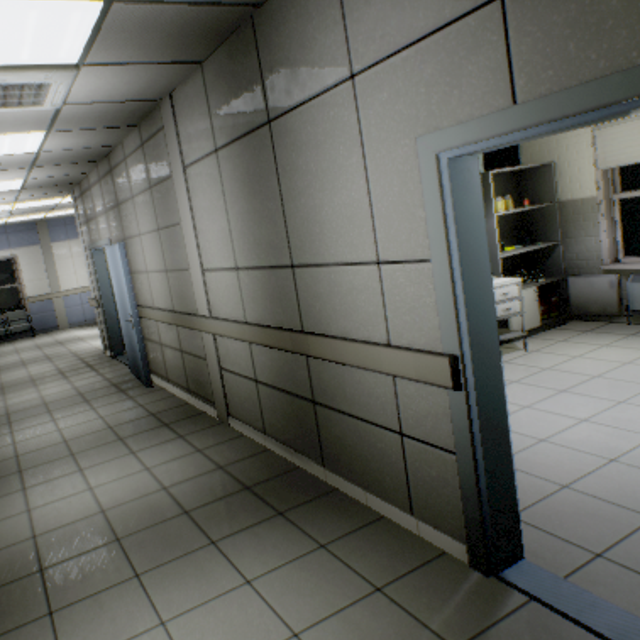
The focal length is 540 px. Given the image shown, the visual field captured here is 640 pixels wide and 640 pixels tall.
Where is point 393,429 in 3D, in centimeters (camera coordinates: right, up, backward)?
(41, -64, -330)

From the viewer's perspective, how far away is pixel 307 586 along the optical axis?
2943mm

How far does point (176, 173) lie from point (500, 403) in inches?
148

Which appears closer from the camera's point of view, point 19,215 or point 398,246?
point 398,246

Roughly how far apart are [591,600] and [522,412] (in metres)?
2.38

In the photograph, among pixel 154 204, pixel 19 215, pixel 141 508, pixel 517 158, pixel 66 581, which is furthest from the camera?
pixel 19 215

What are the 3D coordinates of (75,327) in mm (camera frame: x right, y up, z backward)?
(-7505, -223, -15653)

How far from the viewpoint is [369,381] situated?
3387 millimetres

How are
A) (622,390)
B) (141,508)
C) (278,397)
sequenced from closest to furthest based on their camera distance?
(141,508) < (278,397) < (622,390)

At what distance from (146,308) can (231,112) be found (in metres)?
3.74

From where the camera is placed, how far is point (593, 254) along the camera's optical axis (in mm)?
7457

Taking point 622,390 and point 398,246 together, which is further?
point 622,390

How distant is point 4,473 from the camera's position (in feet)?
16.2

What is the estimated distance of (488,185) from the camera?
677 centimetres

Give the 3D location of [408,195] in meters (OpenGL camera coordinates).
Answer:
(0.42, 0.62, -2.76)

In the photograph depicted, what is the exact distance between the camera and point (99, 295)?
31.8ft

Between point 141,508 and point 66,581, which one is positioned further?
point 141,508

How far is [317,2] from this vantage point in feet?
9.75

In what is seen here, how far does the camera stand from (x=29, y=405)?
730 centimetres

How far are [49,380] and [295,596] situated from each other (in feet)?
24.4

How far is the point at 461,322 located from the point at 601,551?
143 centimetres

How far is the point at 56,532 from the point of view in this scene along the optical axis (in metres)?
3.75

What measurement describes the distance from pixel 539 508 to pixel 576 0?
270 cm
